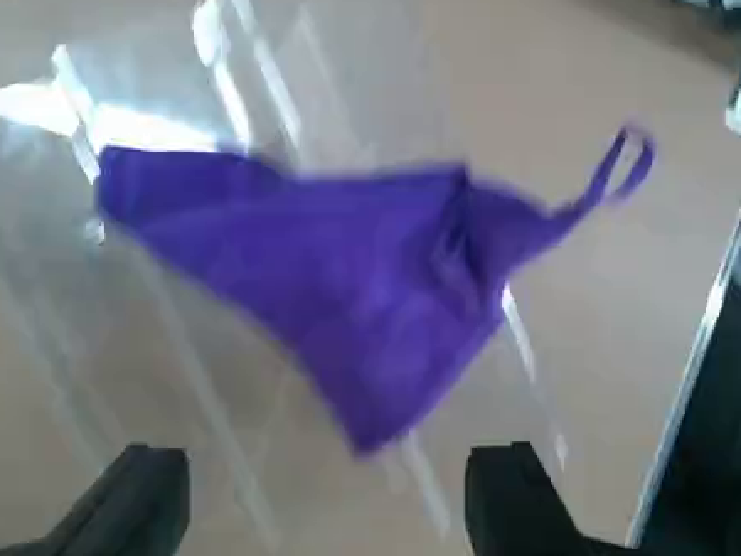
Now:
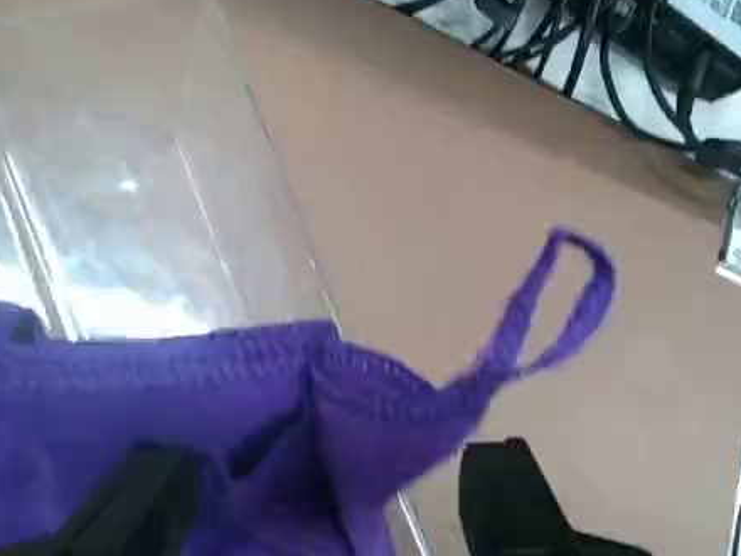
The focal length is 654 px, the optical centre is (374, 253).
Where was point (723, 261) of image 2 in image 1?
[732, 110]
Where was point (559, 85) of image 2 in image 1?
out of view
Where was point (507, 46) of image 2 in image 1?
out of view
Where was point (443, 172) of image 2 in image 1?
[509, 32]
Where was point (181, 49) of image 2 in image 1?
out of view
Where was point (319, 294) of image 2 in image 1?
[410, 133]
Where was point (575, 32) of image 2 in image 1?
out of view
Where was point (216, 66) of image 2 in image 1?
out of view
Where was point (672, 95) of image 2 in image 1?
out of view
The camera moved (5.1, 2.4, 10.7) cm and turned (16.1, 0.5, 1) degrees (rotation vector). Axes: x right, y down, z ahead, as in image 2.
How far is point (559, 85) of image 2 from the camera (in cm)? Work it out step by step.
Match in image 1: out of view, so can't triangulate
Depth by eye: about 43.5 cm
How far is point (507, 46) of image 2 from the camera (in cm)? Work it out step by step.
Match in image 1: out of view, so can't triangulate
Depth by eye: about 42.8 cm
